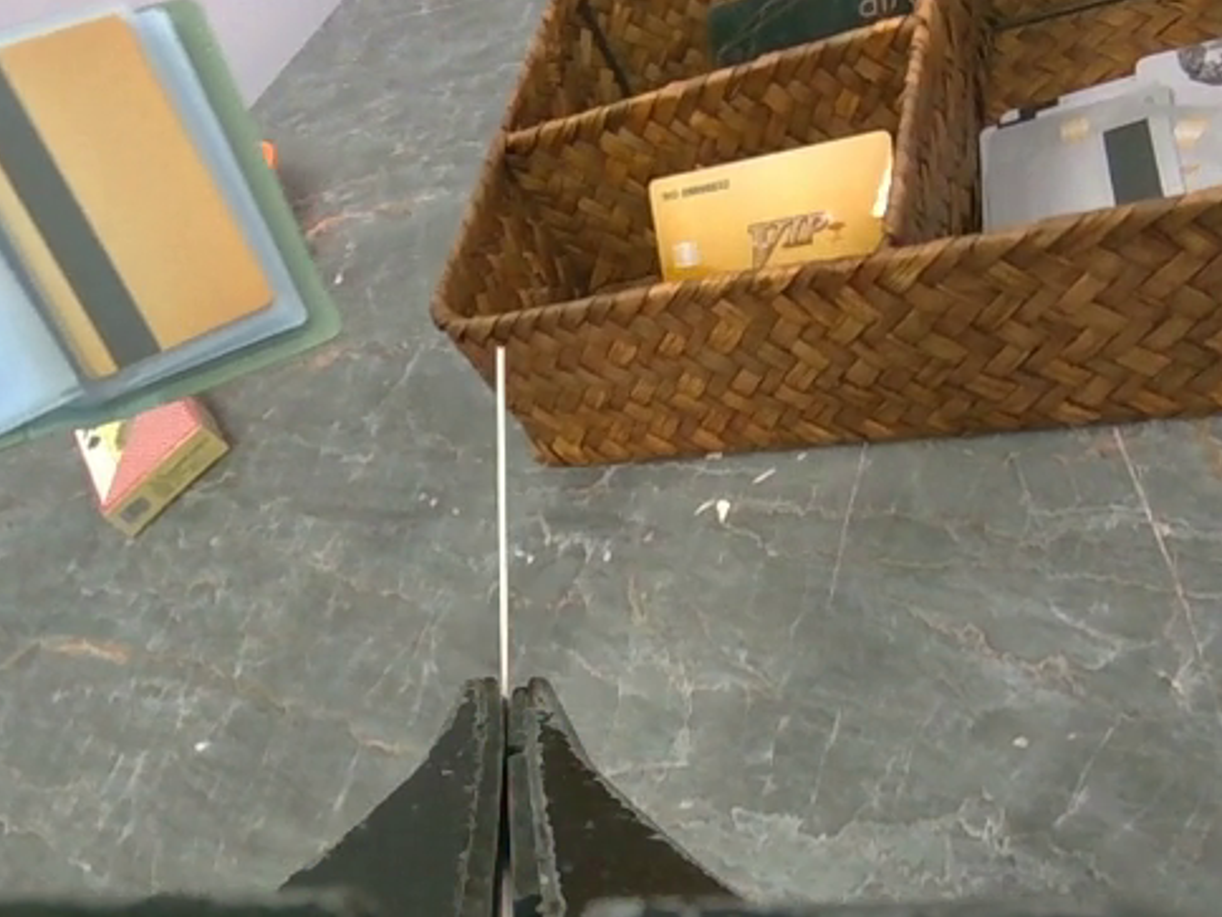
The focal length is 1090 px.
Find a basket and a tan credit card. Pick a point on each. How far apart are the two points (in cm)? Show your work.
Basket: at (1190, 306), depth ~ 26.3 cm
Tan credit card: at (59, 117), depth ~ 27.7 cm
Gap across the image ~ 28.6 cm
Depth gap = 27.7 - 26.3 = 1.4 cm
Total distance = sqrt(gap across the image**2 + depth gap**2) = sqrt(28.6**2 + 1.4**2) = 28.6 cm
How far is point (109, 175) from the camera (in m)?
0.283
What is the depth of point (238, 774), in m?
0.408
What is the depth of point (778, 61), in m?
0.338
